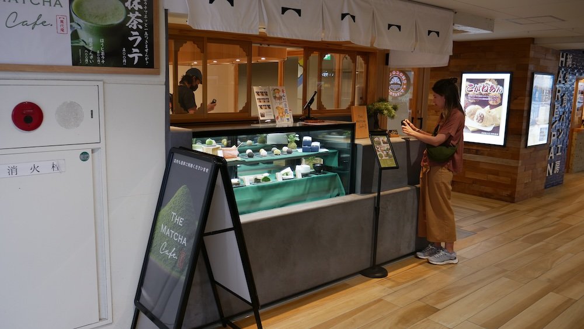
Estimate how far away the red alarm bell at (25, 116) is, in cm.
252.7
